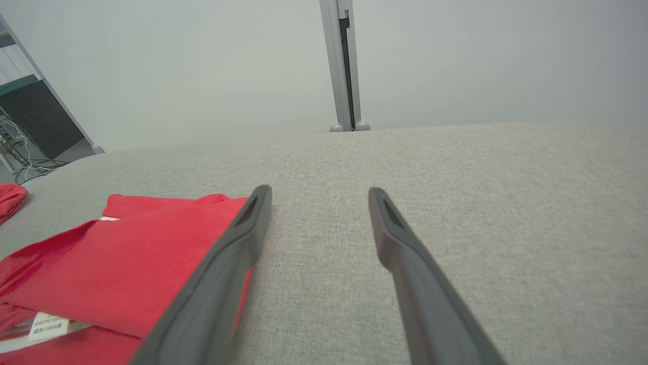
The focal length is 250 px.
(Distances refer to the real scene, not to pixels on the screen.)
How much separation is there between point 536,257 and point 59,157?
2.448 m

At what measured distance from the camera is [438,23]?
0.506m

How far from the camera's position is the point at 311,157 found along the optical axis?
0.329 metres

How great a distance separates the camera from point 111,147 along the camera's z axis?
3.094 feet

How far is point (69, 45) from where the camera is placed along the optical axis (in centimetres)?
69.6

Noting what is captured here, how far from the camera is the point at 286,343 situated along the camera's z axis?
0.501 ft

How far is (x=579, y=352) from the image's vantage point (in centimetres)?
12.4

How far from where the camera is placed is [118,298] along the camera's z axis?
163 mm

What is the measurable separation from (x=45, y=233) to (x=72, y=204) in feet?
0.207

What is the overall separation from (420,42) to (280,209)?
1.656ft

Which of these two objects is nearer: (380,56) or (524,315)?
(524,315)

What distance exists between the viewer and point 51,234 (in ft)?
0.958

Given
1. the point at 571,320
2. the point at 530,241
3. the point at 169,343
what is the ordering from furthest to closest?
the point at 530,241
the point at 571,320
the point at 169,343

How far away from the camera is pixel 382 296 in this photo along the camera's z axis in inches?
6.51

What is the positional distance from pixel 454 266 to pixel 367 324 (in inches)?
2.95

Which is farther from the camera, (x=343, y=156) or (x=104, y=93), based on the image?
(x=104, y=93)

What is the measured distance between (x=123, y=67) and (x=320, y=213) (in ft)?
2.746

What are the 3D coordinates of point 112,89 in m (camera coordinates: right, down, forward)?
(-0.671, -0.288, 0.766)

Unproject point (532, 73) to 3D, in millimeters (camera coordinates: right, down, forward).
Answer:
(457, -231, 518)

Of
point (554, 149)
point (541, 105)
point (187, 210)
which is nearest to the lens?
point (187, 210)

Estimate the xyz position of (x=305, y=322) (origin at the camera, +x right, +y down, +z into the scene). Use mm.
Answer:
(-11, 93, 160)

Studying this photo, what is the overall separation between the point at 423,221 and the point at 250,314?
153 millimetres

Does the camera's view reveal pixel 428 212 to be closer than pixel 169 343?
No
